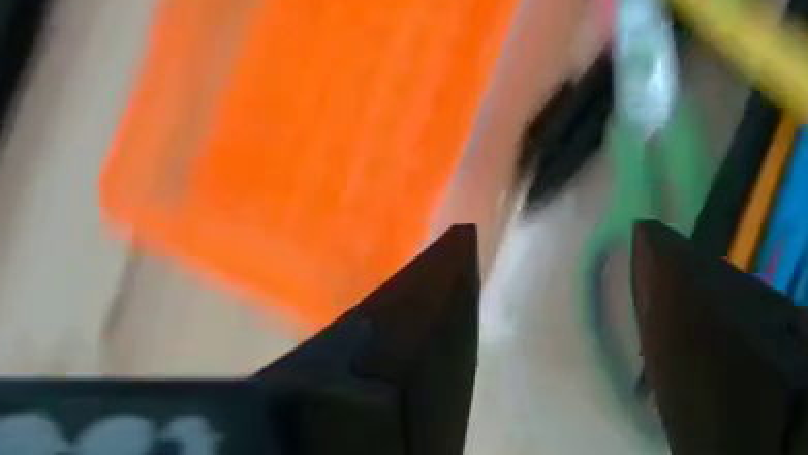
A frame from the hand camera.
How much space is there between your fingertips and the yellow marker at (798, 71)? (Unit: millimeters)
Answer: 100 millimeters
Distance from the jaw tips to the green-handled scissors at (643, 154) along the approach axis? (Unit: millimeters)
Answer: 87 millimeters
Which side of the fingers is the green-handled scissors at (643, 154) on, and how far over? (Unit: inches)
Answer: Right: 1.2 inches
